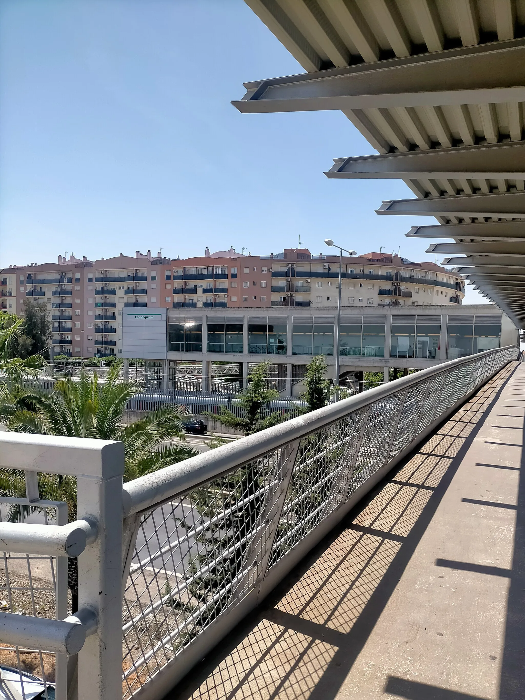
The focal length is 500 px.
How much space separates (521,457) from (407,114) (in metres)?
4.04

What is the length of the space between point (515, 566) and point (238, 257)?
68910 mm

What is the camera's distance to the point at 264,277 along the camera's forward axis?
6988cm

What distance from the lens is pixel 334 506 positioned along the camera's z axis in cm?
366

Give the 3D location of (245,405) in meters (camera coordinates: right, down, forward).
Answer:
(-0.92, 2.96, 26.61)

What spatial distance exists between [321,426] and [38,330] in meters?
66.2

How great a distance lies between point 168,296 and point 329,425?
72.5 metres

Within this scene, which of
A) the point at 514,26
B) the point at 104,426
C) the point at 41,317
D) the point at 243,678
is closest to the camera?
the point at 243,678

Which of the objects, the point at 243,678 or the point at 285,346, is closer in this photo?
the point at 243,678

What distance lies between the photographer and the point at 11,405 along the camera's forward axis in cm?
1174

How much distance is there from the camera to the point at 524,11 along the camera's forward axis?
3096mm

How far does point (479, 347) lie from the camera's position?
120 ft

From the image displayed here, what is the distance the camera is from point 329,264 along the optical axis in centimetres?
6856

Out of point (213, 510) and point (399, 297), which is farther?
point (399, 297)

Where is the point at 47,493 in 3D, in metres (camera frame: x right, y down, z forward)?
(-3.46, 2.31, 8.02)

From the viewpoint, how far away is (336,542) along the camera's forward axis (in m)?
3.44

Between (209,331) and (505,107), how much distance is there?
134 feet

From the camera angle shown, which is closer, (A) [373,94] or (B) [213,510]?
(B) [213,510]

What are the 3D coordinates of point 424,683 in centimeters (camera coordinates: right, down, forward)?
(67, 138, 206)

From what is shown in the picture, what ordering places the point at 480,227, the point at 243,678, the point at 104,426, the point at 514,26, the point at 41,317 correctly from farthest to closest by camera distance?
1. the point at 41,317
2. the point at 104,426
3. the point at 480,227
4. the point at 514,26
5. the point at 243,678

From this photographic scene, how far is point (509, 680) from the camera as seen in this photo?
2.08m

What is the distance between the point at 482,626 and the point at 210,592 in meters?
1.37

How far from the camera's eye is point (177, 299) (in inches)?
2904
